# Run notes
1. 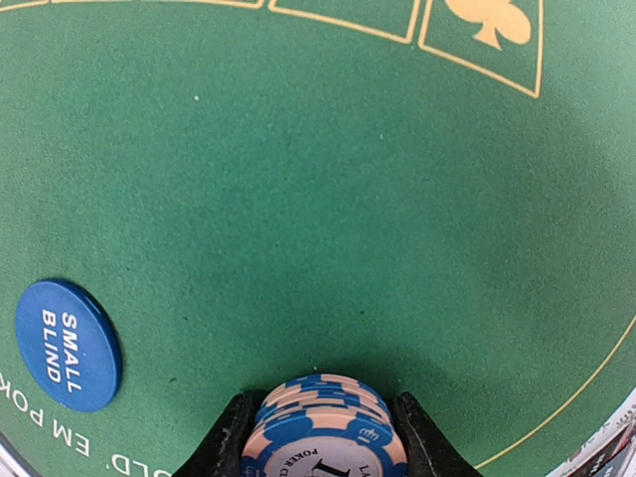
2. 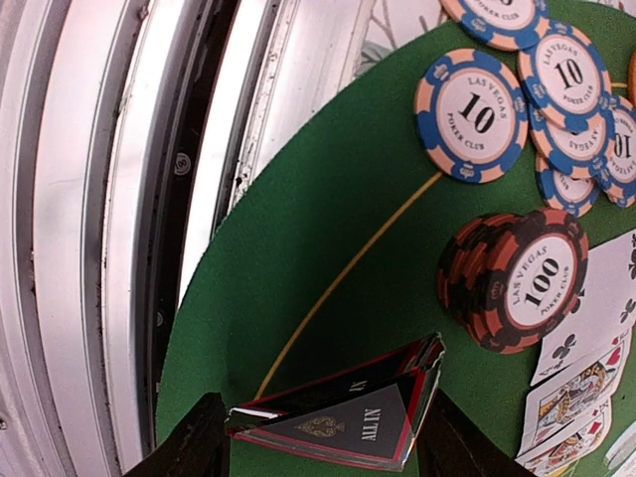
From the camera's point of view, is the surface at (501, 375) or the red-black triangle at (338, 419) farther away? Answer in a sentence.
Seen from the camera, of the red-black triangle at (338, 419) and the surface at (501, 375) the further one is the surface at (501, 375).

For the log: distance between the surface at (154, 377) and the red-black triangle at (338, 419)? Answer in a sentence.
The direct distance between the surface at (154, 377) and the red-black triangle at (338, 419) works out to 2.8 in.

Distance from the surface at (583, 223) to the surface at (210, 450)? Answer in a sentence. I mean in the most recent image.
Taking depth into account, the surface at (210, 450) and the surface at (583, 223) are 5.9 in apart.

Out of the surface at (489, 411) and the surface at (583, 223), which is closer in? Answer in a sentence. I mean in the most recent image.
Of the two, the surface at (489, 411) and the surface at (583, 223), the one nearest the camera is the surface at (583, 223).

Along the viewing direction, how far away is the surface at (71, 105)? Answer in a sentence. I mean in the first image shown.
The picture puts the surface at (71, 105) at a depth of 3.3 in.

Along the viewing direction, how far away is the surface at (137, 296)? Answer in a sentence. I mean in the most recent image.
Along the camera's viewing axis, the surface at (137, 296) is 3.7 in out.

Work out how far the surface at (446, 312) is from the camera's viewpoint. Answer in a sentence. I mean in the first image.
The range from the camera to the surface at (446, 312) is 3.6 in.

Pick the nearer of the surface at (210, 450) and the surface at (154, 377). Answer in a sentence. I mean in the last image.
Of the surface at (210, 450) and the surface at (154, 377), nearest the camera position is the surface at (210, 450).

